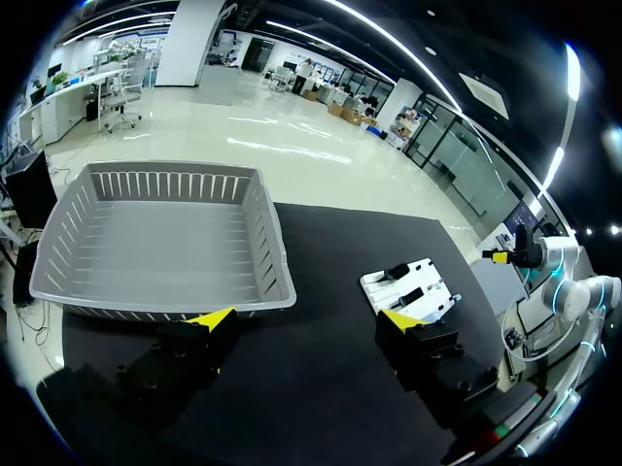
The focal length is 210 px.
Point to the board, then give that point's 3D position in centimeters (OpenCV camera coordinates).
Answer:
[425, 277], at (27.8, 10.2, 45.4)

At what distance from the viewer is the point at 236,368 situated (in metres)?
0.186

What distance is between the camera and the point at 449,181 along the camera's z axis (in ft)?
14.822

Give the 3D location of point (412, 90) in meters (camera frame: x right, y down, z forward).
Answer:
(2.686, -3.990, 4.055)

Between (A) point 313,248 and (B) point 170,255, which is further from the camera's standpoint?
(A) point 313,248

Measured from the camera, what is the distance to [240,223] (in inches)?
13.47

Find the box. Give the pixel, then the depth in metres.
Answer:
(160, 234), 0.254 metres

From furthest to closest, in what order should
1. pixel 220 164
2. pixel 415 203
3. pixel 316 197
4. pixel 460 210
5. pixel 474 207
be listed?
1. pixel 460 210
2. pixel 474 207
3. pixel 415 203
4. pixel 316 197
5. pixel 220 164

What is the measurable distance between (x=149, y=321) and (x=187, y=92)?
490.6 cm

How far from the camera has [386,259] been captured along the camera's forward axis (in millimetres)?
438

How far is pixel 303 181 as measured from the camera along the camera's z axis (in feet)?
6.554

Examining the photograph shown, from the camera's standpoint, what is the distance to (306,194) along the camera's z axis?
1846 mm

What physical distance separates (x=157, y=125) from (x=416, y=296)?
299.6 cm

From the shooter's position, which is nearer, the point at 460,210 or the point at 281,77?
the point at 460,210

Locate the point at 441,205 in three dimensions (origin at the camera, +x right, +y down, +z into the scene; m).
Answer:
(2.565, -0.632, 3.518)

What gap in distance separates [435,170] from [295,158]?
15.064 feet

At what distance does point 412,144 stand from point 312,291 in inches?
250.75

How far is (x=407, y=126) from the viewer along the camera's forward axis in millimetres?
4453

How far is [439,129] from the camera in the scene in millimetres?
4420
